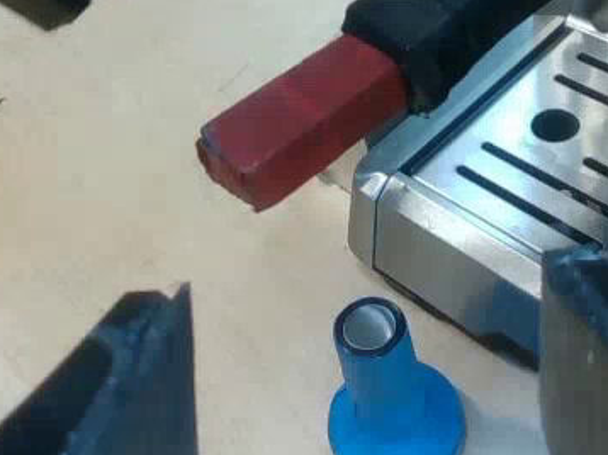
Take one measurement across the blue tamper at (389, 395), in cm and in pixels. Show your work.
True span ≈ 4.7 cm
Edges: (335, 395), (461, 395)
Apparent span = 461 - 335 = 126 px
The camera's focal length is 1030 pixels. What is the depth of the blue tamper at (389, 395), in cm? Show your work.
Distance = focal length · true span / apparent span = 1030 · 4.7 / 126 = 38.4 cm
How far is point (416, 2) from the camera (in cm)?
25.5
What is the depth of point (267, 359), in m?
0.425
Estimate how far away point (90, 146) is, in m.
0.542
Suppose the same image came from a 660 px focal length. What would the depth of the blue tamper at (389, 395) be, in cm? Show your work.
Distance = focal length · true span / apparent span = 660 · 4.7 / 126 = 24.6 cm
